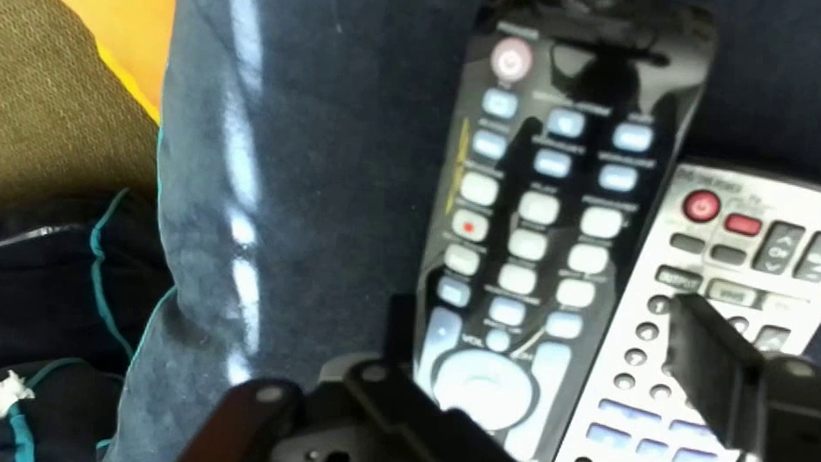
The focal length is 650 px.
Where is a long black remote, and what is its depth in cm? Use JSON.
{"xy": [590, 52], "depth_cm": 12.8}
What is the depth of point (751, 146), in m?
0.166
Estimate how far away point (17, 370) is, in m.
0.337
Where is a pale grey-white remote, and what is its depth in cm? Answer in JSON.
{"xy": [759, 237], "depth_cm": 16.0}
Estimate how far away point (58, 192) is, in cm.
48.2
